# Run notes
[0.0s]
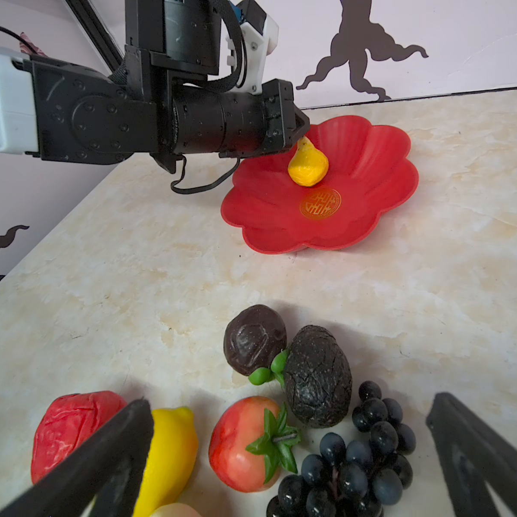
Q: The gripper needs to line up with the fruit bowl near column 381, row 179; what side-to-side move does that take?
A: 11.6 centimetres to the right
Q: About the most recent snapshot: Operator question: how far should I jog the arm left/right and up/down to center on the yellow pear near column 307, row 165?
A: 1.9 centimetres to the right and 0.4 centimetres up
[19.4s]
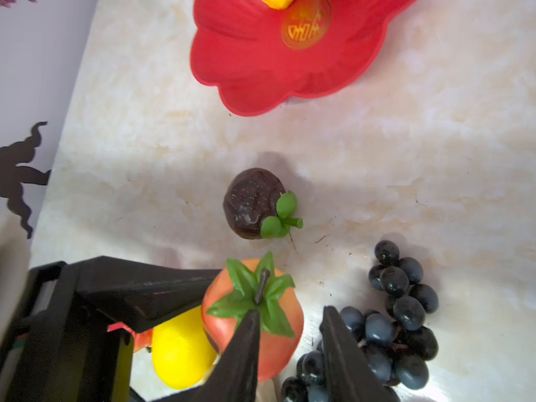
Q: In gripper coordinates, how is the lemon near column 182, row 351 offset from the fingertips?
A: 9.2 centimetres to the left, 10.9 centimetres down and 5.2 centimetres forward
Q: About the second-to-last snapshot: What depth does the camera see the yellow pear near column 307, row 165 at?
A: 40.6 centimetres
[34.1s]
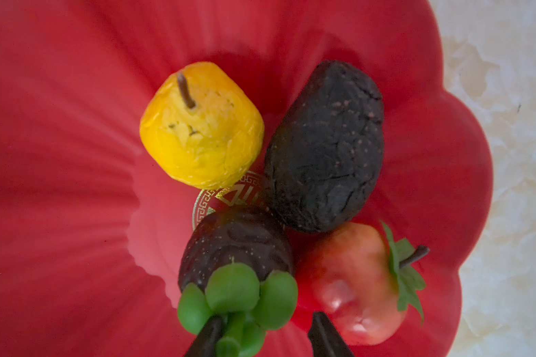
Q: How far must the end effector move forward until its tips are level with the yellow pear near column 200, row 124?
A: 2.2 centimetres
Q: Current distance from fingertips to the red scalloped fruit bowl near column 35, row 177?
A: 11.8 centimetres
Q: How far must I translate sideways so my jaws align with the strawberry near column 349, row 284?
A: 3.9 centimetres to the right
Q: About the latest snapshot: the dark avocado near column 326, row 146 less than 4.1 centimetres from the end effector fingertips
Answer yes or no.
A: No
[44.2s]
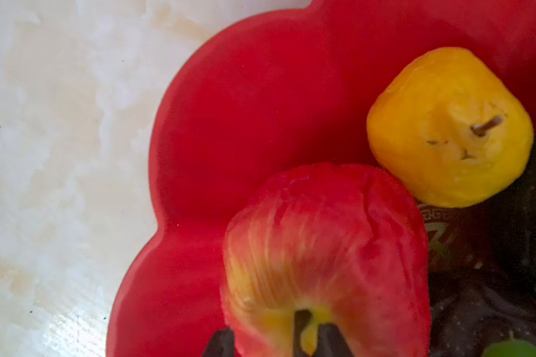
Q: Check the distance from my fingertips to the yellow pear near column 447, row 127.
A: 8.1 centimetres
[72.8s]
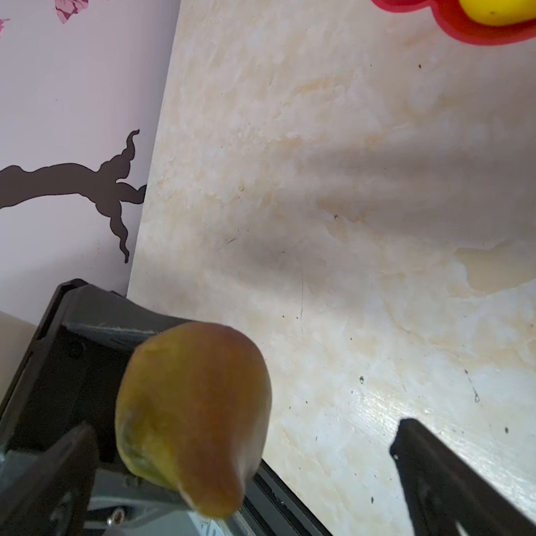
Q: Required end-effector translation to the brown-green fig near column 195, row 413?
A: 1.6 centimetres to the left, 0.3 centimetres up and 0.7 centimetres forward
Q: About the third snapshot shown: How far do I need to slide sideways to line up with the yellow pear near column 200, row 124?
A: 2.5 centimetres to the left
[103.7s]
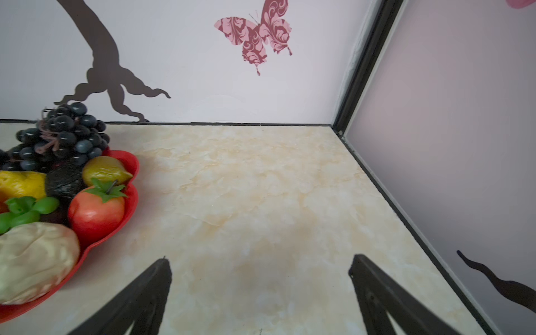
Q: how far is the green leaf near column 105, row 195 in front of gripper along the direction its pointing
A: 12.9 centimetres
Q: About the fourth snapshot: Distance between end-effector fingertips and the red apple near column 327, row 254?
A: 2.6 centimetres
